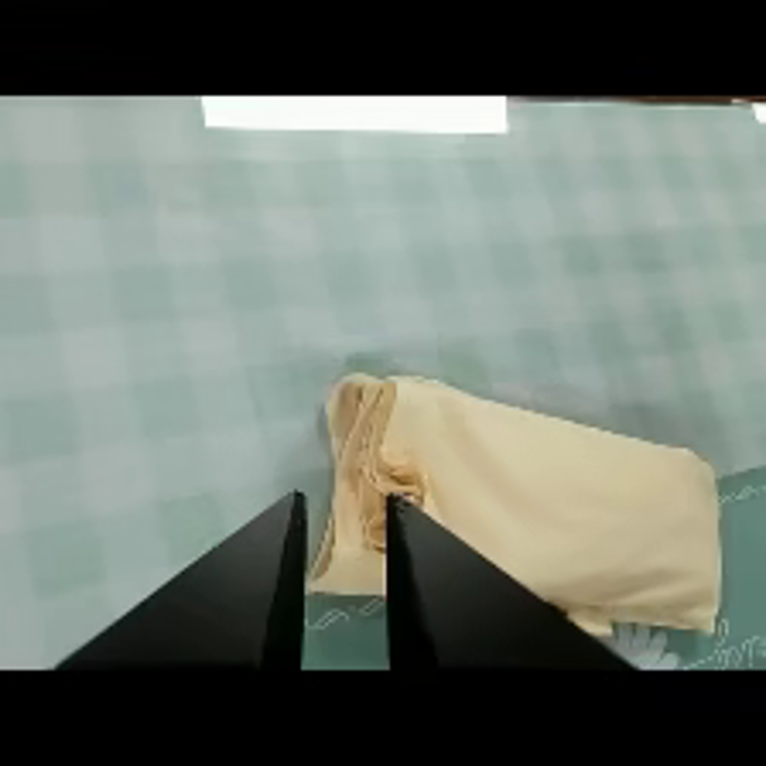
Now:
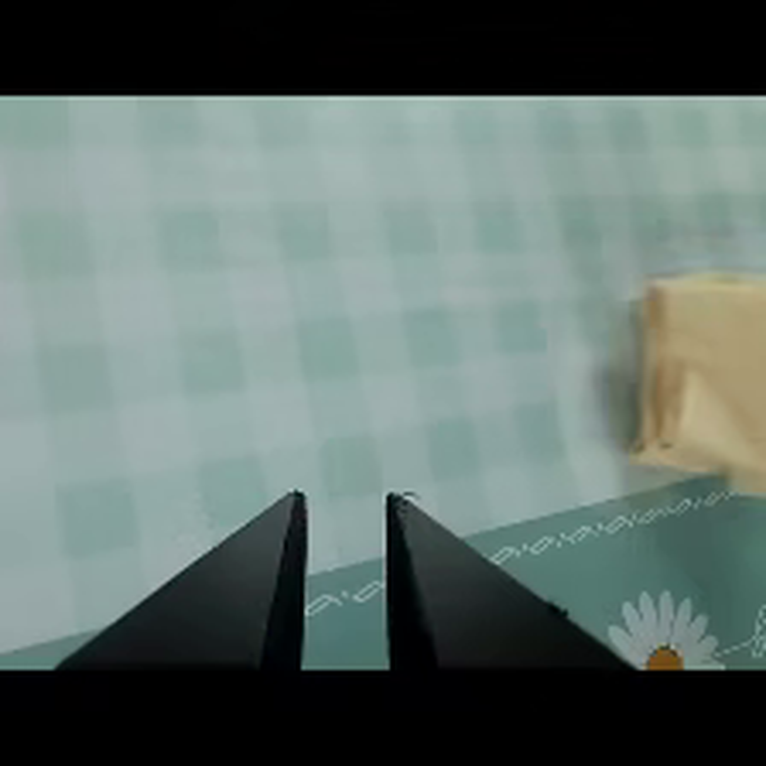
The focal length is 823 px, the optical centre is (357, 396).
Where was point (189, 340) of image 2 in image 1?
[140, 388]
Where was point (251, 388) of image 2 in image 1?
[201, 431]
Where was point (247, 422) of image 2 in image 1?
[198, 463]
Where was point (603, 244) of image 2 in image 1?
[535, 283]
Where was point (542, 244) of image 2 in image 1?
[476, 286]
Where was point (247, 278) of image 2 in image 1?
[194, 329]
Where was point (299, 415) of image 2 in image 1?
[248, 455]
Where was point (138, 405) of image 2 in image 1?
[92, 451]
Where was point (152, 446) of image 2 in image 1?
[106, 489]
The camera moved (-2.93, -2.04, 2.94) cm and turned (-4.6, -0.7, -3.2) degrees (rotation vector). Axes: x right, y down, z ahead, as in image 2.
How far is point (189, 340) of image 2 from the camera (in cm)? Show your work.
In image 1: (140, 388)
Lens distortion: small
With the camera's turn undone = (140, 388) rotated by (4.6, 0.7, 3.2) degrees = (152, 310)
Shift in x = 152 − 189 = -37 px
Pixels from centre = 152 − 357 = -205 px
Depth = (focal length × move right − pixels from centre × move ahead) / shift = (823 × (-2.93) − (-205) × 2.94) / (-37) = (-2411.39 − (-602.7)) / (-37) = -1808.69 / (-37) = 48.9 cm
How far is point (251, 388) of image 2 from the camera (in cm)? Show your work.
In image 1: (201, 431)
Lens distortion: small
With the camera's turn undone = (201, 431) rotated by (4.6, 0.7, 3.2) degrees = (211, 356)
Shift in x = 211 − 251 = -40 px
Pixels from centre = 211 − 357 = -146 px
Depth = (focal length × move right − pixels from centre × move ahead) / shift = (823 × (-2.93) − (-146) × 2.94) / (-40) = (-2411.39 − (-429.24)) / (-40) = -1982.15 / (-40) = 49.6 cm
